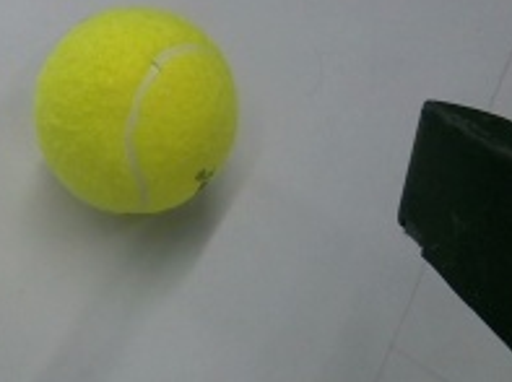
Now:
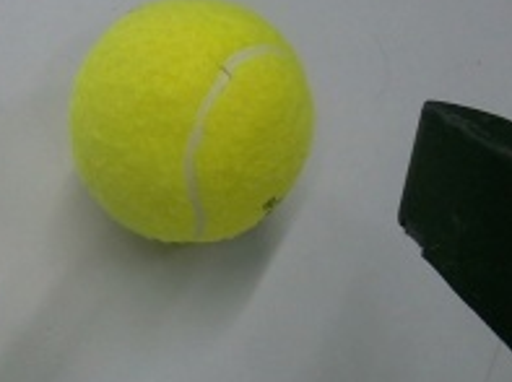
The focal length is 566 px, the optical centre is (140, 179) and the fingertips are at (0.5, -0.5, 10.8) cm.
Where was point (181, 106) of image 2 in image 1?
[120, 94]
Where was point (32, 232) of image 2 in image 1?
[7, 213]
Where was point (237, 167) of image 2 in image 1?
[168, 142]
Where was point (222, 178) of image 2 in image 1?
[155, 151]
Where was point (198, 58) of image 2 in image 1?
[134, 55]
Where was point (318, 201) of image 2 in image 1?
[258, 180]
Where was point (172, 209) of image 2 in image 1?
[117, 179]
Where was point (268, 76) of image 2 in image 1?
[192, 68]
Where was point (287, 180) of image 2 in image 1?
[214, 155]
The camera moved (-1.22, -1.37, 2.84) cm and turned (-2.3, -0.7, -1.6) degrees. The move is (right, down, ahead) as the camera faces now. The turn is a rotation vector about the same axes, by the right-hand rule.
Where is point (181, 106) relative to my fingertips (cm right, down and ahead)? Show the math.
Match in image 1: (120, 94)
Lens distortion: small
Corrected for the turn = (120, 94) rotated by (2.3, 0.7, 1.6) degrees = (130, 70)
Shift in x = 130 - 181 = -51 px
Pixels from centre = 130 - 140 = -10 px
Depth = (focal length * move right - pixels from centre * move ahead) / shift = (566 * (-1.22) - (-10) * 2.84) / (-51) = (-690.52 - (-28.4)) / (-51) = -662.12 / (-51) = 13.0 cm
Right of the camera = (x - centre x) * depth / focal length = (181 - 140) * 13.0 / 566 = 0.9 cm
Down from the camera = (y - centre y) * depth / focal length = (106 - 179) * 13.0 / 566 = -1.7 cm
From the fingertips = (right, down, depth) - fingertips = (0.9, -1.7, 13.0) - (0.5, -0.5, 10.8) = (0.4, -1.2, 2.2) cm
Between the fingers? no
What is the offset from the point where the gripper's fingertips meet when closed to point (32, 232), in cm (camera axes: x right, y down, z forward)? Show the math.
Match in image 1: (7, 213)
Lens distortion: small
Corrected for the turn = (7, 213) rotated by (2.3, 0.7, 1.6) degrees = (14, 187)
Shift in y = 187 - 232 = -45 px
Pixels from centre = 187 - 179 = 8 px
Depth = (focal length * move down - pixels from centre * move ahead) / shift = (566 * (-1.37) - 8 * 2.84) / (-45) = (-775.42 - 22.72) / (-45) = -798.14 / (-45) = 17.7 cm
Right of the camera = (x - centre x) * depth / focal length = (32 - 140) * 17.7 / 566 = -3.4 cm
Down from the camera = (y - centre y) * depth / focal length = (232 - 179) * 17.7 / 566 = 1.7 cm
From the fingertips = (right, down, depth) - fingertips = (-3.4, 1.7, 17.7) - (0.5, -0.5, 10.8) = (-3.9, 2.2, 6.9) cm
Between the fingers? no
